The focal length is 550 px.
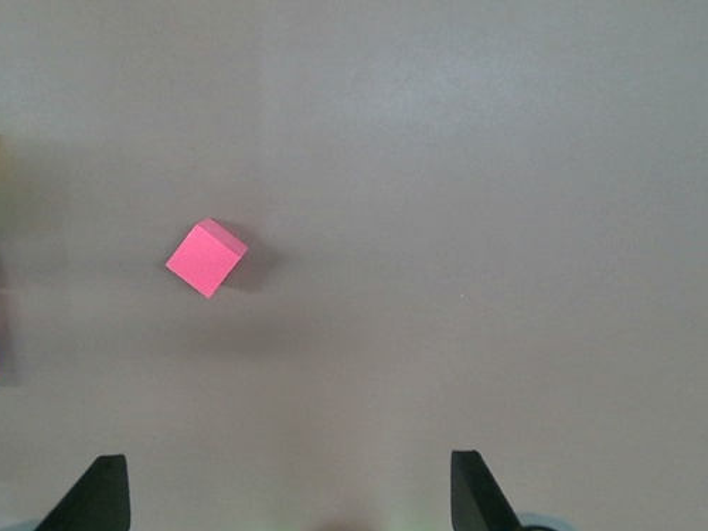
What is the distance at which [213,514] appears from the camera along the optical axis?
721 mm

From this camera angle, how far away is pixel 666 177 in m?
0.650

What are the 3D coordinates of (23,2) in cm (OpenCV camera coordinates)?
(-37.0, -29.5, 58.8)

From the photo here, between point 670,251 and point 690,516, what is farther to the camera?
point 690,516

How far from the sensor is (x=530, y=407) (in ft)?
2.305

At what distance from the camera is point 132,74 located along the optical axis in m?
0.607

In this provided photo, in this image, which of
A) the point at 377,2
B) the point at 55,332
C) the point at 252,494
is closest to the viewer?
the point at 377,2

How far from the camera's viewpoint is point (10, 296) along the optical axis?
0.654m

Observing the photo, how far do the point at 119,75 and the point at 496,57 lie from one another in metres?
0.426

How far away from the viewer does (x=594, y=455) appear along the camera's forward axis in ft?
2.356

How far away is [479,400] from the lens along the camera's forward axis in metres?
0.698

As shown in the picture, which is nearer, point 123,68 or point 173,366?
point 123,68

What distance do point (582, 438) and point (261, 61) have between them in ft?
1.998

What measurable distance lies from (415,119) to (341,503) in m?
0.497

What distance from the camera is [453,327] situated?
67.9 centimetres

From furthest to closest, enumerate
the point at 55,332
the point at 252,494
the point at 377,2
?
the point at 252,494, the point at 55,332, the point at 377,2

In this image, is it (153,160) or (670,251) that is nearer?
(153,160)

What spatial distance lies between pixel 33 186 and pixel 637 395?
30.90 inches

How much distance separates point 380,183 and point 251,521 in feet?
1.563

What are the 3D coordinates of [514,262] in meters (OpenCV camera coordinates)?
(0.191, -0.003, 0.665)

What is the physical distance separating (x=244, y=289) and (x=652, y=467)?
57.2cm

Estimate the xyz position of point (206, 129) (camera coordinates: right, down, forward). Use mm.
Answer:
(-171, -157, 622)

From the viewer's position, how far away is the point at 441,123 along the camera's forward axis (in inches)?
24.82
